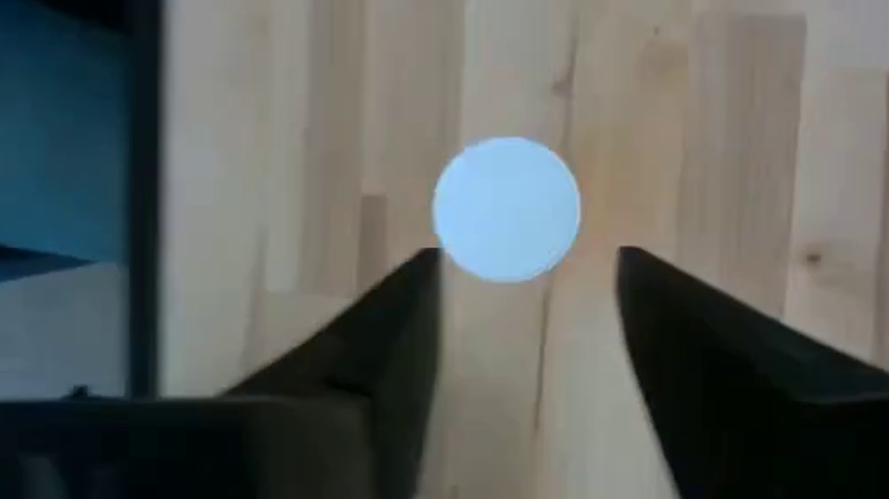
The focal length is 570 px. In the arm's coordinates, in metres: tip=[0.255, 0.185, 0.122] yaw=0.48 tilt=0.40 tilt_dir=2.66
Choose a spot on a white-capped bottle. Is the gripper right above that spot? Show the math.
White-capped bottle: pixel (509, 211)
Going straight down, the gripper lands at: (574, 235)
Error right in the image ~ -0.019 m
Error up in the image ~ 0.007 m
Image right, in the arm's axes = (cos(yaw), sin(yaw)) = (cos(0.48), sin(0.48)) = (0.887, 0.462)
Image up, in the arm's axes = (-sin(yaw), cos(yaw)) = (-0.462, 0.887)
Move = error right * image right + error up * image up = -0.019 * (0.887, 0.462) + 0.007 * (-0.462, 0.887) = (-0.020, -0.003) m
New position = tip + move = (0.255, 0.185) + (-0.020, -0.003) = (0.235, 0.182) m
Length of the move = sqrt((-0.020)**2 + (-0.003)**2) = 0.02022 m
Lined up (within 0.02 m)? 0.02022 >= 0.02, so no
